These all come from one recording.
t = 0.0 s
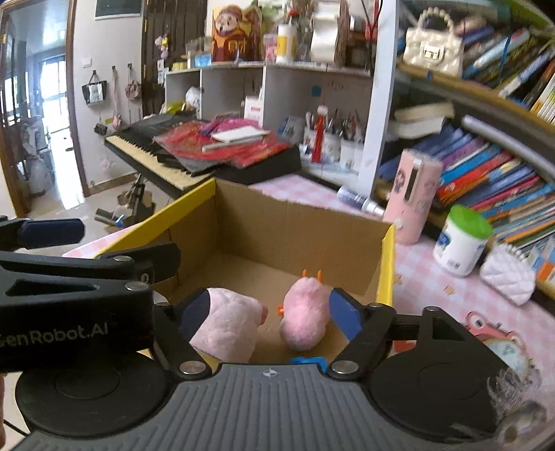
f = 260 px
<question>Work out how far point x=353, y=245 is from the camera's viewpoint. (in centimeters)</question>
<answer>30.1 centimeters.</answer>
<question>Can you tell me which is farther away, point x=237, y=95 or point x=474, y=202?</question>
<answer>Point x=237, y=95.</answer>
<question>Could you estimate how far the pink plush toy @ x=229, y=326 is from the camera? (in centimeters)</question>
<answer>18.0 centimeters.</answer>
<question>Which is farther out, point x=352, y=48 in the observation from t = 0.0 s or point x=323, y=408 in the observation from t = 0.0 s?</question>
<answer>Point x=352, y=48 in the observation from t = 0.0 s.</answer>
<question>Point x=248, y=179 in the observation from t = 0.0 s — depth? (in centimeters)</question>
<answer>61.1 centimeters.</answer>
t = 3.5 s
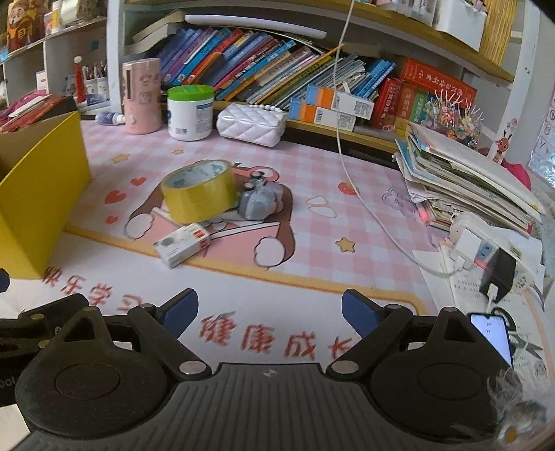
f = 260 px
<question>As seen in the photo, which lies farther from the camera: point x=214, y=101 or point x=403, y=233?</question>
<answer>Point x=214, y=101.</answer>
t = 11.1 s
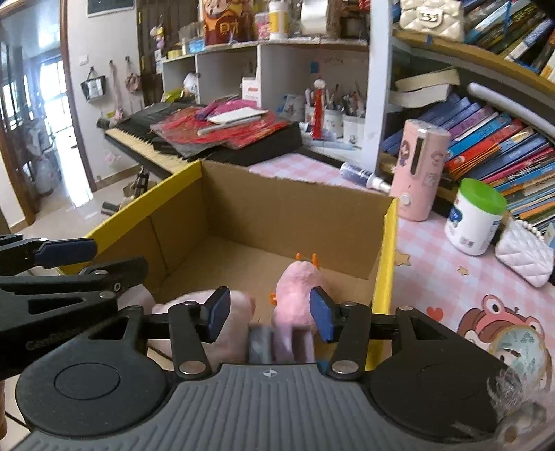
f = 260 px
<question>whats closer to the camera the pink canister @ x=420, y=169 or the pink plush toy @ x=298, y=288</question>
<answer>The pink plush toy.</answer>
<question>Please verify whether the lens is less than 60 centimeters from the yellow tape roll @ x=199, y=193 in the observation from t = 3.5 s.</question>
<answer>Yes.</answer>
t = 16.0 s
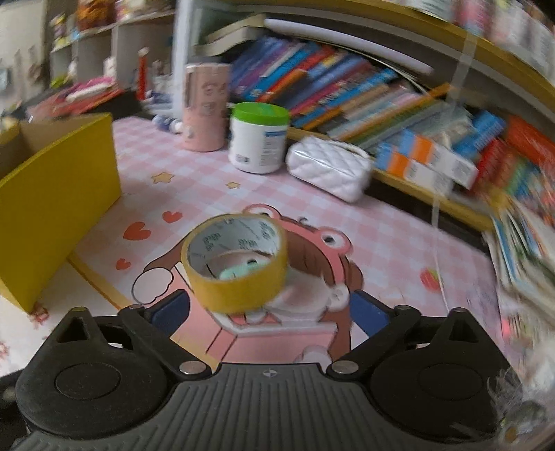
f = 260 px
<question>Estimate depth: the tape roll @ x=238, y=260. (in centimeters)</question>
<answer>26.6 centimeters.</answer>
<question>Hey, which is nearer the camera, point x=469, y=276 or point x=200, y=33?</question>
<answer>Point x=469, y=276.</answer>
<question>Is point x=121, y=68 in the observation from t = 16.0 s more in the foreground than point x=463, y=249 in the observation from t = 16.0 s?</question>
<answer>No.</answer>
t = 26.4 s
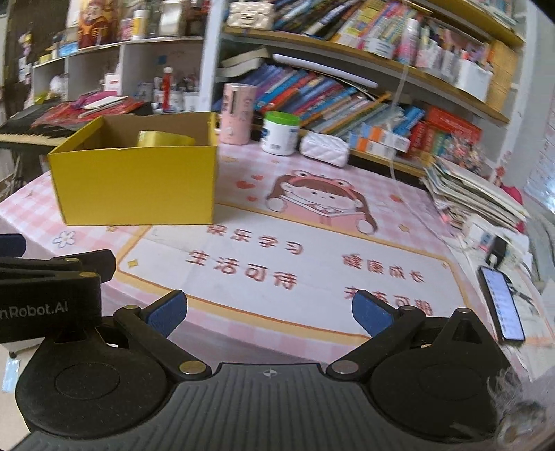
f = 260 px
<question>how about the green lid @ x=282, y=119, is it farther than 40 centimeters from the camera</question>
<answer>Yes.</answer>
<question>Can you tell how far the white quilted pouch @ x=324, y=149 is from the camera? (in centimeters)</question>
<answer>63.3 centimeters.</answer>
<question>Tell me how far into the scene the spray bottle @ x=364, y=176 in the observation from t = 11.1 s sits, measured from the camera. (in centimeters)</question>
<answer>49.1 centimeters.</answer>
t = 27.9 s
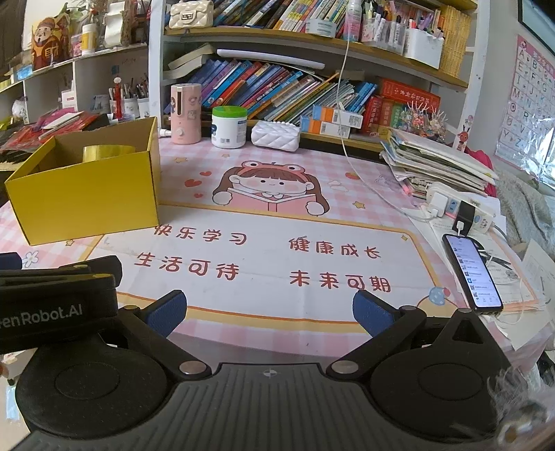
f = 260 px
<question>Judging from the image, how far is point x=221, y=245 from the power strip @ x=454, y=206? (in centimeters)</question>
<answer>49.4 centimeters.</answer>
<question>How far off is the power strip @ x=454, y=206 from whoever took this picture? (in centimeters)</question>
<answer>46.3 centimeters.</answer>
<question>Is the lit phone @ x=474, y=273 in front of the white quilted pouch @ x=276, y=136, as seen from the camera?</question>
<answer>Yes.</answer>
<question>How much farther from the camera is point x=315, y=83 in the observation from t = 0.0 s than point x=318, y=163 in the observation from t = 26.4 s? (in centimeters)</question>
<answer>19.5 centimeters.</answer>
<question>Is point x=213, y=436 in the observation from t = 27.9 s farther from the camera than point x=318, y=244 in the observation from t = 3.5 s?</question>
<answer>No.</answer>
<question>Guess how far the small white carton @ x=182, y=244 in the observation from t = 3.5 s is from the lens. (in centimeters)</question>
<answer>25.9 centimeters.</answer>
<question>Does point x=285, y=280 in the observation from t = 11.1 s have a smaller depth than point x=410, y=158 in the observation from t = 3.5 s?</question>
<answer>Yes.</answer>
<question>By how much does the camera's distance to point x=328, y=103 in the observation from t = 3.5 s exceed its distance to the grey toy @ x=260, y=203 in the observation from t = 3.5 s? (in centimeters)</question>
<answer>19.1 centimeters.</answer>
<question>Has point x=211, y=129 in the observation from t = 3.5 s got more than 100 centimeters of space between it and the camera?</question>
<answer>No.</answer>
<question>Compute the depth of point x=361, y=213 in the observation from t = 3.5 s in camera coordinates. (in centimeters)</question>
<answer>36.8 centimeters.</answer>
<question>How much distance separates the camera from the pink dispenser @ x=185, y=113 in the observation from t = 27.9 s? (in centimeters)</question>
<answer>60.3 centimeters.</answer>
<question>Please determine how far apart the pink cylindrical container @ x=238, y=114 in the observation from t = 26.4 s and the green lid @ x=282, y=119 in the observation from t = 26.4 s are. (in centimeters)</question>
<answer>11.8 centimeters.</answer>
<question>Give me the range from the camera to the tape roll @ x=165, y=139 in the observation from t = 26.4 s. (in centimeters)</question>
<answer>32.5 centimeters.</answer>
